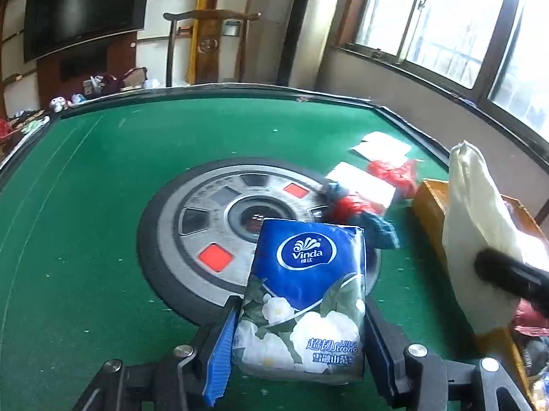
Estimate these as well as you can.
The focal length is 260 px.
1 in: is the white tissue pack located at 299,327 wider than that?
Yes.
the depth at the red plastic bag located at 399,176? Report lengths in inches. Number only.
11.5
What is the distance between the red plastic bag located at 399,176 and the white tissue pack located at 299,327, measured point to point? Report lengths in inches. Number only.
9.9
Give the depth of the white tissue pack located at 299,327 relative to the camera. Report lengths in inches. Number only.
4.0
